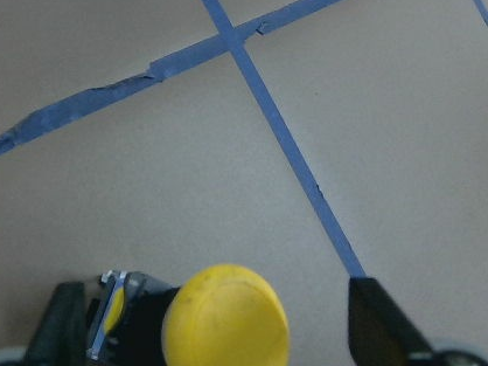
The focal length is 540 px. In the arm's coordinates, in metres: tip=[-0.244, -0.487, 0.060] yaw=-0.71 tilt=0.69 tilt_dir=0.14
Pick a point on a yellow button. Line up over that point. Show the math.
Yellow button: at (225, 329)
Spot straight below the gripper: (213, 301)
Error right in the image ≈ -0.009 m, after correcting for the viewing angle (in raw pixels, the point is right of the landing spot)
Error up in the image ≈ -0.008 m
Image right, in the arm's axes = (cos(yaw), sin(yaw)) = (cos(-0.71), sin(-0.71)) = (0.758, -0.652)
Image up, in the arm's axes = (-sin(yaw), cos(yaw)) = (0.652, 0.758)
Move = error right × image right + error up × image up = -0.009 × (0.758, -0.652) + (-0.008) × (0.652, 0.758) = (-0.012, 0.000) m
Goal = tip + move = (-0.244, -0.487) + (-0.012, 0.000) = (-0.256, -0.487) m
Distance to move = √((-0.012)² + 0.000²) = 0.012 m
Lined up before the move (within 0.02 m)? 0.012 < 0.02, so yes
